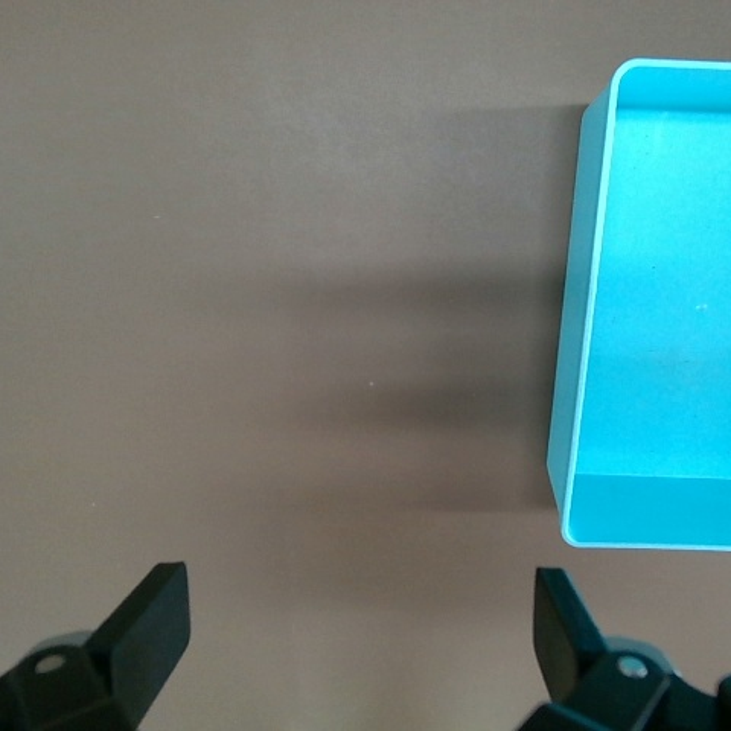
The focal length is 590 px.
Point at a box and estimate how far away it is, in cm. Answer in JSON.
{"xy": [722, 303], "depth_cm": 47.4}
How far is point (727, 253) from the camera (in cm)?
46.3
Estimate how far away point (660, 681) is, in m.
0.101
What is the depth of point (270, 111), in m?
0.443
